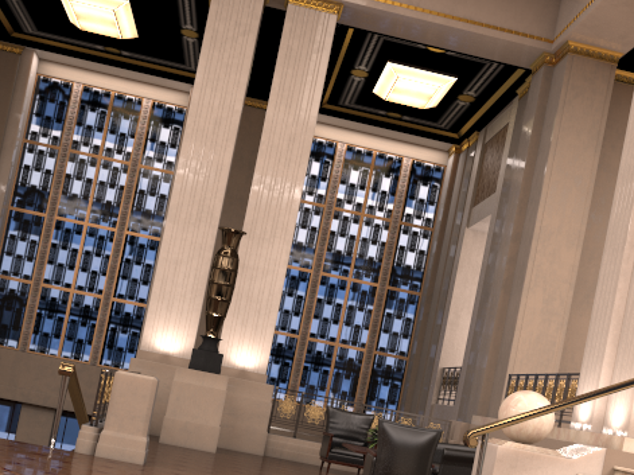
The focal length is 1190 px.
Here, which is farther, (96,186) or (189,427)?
(96,186)

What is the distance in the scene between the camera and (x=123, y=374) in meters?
10.9

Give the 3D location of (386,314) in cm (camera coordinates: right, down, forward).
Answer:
(141, 156, 2391)

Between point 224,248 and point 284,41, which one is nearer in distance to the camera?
point 224,248

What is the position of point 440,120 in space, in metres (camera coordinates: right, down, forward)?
(2.35, -2.19, 22.70)

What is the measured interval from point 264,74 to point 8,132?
206 inches

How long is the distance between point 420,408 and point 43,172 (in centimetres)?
865

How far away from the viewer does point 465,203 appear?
873 inches

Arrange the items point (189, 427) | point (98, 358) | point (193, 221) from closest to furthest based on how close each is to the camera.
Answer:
point (189, 427), point (193, 221), point (98, 358)

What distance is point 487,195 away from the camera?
2048cm

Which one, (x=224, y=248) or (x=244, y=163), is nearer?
(x=224, y=248)

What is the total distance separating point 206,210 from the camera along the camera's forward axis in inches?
649

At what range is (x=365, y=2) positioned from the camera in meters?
16.8

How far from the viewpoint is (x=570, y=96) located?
16324mm

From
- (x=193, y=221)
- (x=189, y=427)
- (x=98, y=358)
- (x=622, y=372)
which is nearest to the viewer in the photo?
(x=622, y=372)

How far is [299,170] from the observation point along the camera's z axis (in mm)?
16629

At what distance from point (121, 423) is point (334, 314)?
43.1 ft

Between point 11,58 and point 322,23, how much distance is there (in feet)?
28.5

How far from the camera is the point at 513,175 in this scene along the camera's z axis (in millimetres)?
17520

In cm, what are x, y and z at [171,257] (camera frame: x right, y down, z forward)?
(-197, 29, 1636)

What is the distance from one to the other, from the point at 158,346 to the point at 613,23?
7343 mm

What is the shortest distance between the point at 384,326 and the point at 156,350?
27.7 feet

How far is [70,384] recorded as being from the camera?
11402 mm
